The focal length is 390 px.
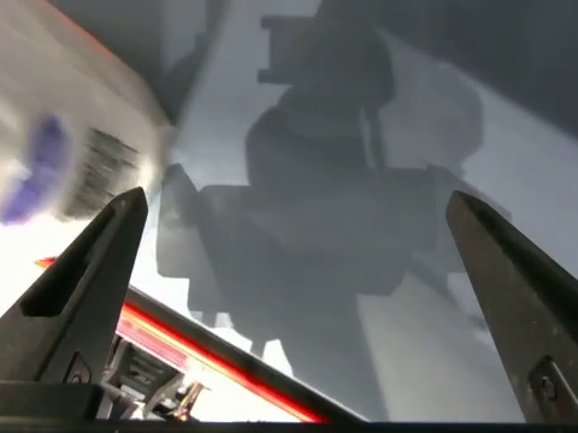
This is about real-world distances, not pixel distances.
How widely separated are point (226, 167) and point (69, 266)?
0.080 meters

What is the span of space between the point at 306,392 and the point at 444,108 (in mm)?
124

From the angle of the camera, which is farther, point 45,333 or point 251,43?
point 251,43

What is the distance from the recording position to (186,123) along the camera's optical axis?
15.4 centimetres

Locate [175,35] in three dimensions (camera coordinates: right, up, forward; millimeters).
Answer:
(-45, 72, 151)

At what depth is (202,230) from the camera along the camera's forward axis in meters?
0.156

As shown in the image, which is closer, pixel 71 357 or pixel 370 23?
pixel 71 357

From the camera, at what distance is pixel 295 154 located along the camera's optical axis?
0.155 metres

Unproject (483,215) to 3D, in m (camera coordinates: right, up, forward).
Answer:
(0.053, 0.000, 0.110)

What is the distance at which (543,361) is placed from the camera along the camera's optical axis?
8.2 cm

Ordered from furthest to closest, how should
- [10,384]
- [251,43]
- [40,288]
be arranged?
[251,43], [40,288], [10,384]

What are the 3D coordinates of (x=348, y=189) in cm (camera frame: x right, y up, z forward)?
(2.3, 1.1, 15.6)

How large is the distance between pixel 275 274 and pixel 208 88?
79 millimetres

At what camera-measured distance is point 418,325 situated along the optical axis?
15.9 centimetres

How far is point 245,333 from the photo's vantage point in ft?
0.520

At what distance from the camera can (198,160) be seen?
0.508 ft

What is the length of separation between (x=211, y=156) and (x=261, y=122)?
2.4 centimetres

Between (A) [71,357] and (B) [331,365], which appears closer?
(A) [71,357]

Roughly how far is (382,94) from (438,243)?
6.2 cm

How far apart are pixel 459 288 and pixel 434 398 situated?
0.046 metres

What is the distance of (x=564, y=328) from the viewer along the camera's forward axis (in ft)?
0.251

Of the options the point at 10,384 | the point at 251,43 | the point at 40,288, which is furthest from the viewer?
the point at 251,43

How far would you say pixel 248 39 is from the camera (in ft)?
0.497
